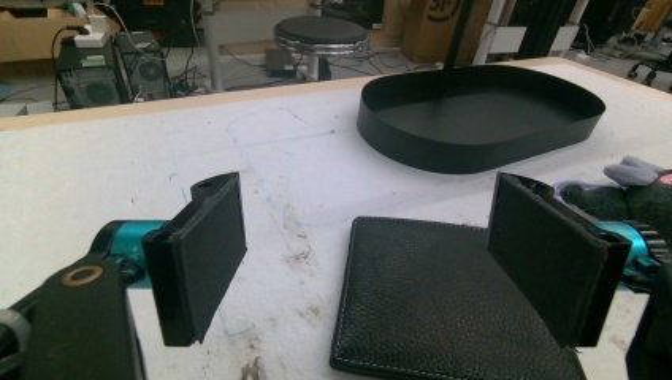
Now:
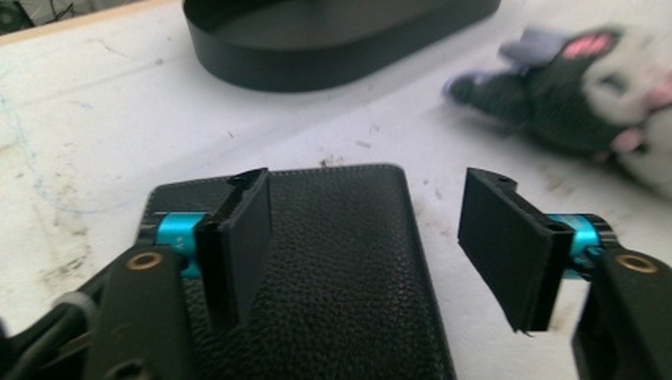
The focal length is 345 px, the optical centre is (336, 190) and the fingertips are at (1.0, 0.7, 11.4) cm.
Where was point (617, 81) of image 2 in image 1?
out of view
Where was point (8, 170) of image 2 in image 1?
[248, 186]
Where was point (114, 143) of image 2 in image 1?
[313, 182]
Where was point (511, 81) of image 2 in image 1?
[614, 193]
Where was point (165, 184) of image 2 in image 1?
[364, 216]
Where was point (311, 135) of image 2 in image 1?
[452, 204]
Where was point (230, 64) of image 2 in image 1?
[387, 141]
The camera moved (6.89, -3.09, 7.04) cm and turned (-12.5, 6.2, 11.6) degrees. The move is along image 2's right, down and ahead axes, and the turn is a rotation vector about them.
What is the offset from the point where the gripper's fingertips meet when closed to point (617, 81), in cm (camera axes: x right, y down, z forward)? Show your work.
Same point in image 1: out of view, so can't triangulate
Depth ~ 15.3 cm
Right of the camera ~ 12.6 cm
Down from the camera ~ -4.9 cm
From the fingertips = (right, down, depth) - fingertips = (12.6, -4.9, 15.3) - (1.0, 0.7, 11.4) = (11.6, -5.6, 3.9) cm
Between the fingers? no
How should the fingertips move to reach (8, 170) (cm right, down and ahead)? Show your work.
Same point in image 1: (248, 186)
Lens distortion: small
With the camera's turn undone = (248, 186) rotated by (12.5, -6.2, -11.6) degrees = (198, 131)
Parallax in x = 198 - 8 = 190 px
Pixels from centre = 198 - 336 = -138 px
Depth = (focal length * move right - pixels from centre * move ahead) / parallax = (345 * 6.89 - (-138) * 7.04) / 190 = (2377.05 - (-971.52)) / 190 = 3348.57 / 190 = 17.6 cm
Right of the camera ~ -16.9 cm
Down from the camera ~ -1.0 cm
From the fingertips = (right, down, depth) - fingertips = (-16.9, -1.0, 17.6) - (1.0, 0.7, 11.4) = (-17.9, -1.7, 6.2) cm
Between the fingers? no
